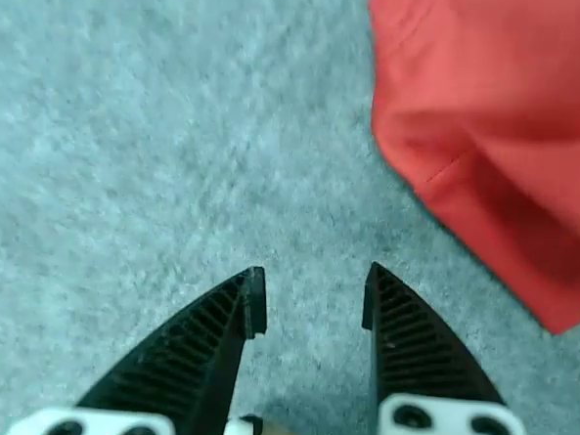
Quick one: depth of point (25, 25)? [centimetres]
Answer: 16.5 cm
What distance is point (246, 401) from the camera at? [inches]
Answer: 8.1 in
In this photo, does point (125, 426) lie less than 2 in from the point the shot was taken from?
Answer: nope
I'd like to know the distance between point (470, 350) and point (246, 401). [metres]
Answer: 0.103 m
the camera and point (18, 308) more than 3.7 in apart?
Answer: yep
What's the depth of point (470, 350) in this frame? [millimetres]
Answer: 200 mm
